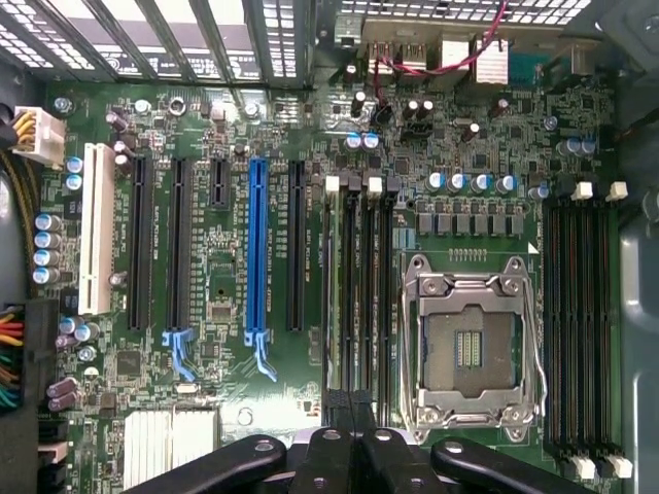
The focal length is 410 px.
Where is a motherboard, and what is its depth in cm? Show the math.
Pixel: (286, 247)
Edges: (40, 288), (617, 286)
Span in pixels = √((617 - 40)² + (288 - 286)²) = 577 px
Physical span ≈ 32.0 cm
Distance from the camera = focal length × physical span / span in pixels = 410 × 32.0 / 577 = 22.7 cm
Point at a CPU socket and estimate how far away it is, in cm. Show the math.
Pixel: (475, 373)
Edges: (472, 426), (475, 273)
Span in pixels = √((475 - 472)² + (426 - 273)²) = 153 px
Physical span ≈ 8.4 cm
Distance from the camera = focal length × physical span / span in pixels = 410 × 8.4 / 153 = 22.5 cm
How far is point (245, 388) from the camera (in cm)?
21.7
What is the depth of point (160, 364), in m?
0.21
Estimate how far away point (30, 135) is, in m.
0.19
